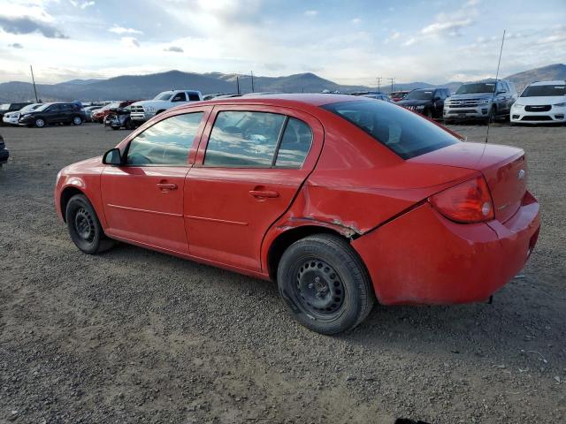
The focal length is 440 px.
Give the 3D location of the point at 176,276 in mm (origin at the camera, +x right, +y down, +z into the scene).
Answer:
(-1004, 612, 4152)

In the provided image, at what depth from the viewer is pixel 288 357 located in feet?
9.37

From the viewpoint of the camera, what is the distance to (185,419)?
2.33 m

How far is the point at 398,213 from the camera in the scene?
2.57 metres

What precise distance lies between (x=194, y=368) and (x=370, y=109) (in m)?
2.21

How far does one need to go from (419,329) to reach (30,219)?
5.69 metres

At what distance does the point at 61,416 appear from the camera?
7.77 feet

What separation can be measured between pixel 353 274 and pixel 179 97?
2347cm

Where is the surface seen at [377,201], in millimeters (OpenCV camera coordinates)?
(562, -61, 2633)

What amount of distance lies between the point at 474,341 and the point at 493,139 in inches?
481

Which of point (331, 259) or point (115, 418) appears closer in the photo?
point (115, 418)

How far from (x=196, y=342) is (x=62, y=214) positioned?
292cm

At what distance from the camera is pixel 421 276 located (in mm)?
2590

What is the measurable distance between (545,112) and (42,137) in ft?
70.8

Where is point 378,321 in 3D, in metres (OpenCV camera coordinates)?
(0.70, 0.81, 3.26)

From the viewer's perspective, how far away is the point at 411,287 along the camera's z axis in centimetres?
265

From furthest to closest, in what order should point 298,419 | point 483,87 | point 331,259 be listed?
point 483,87 > point 331,259 > point 298,419

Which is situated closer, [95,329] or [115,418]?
[115,418]

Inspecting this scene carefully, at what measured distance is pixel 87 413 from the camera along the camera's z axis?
238cm

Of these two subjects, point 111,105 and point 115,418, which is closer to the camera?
point 115,418

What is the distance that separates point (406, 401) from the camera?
2414mm

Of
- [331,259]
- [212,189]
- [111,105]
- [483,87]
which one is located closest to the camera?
[331,259]

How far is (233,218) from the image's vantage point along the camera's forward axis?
131 inches
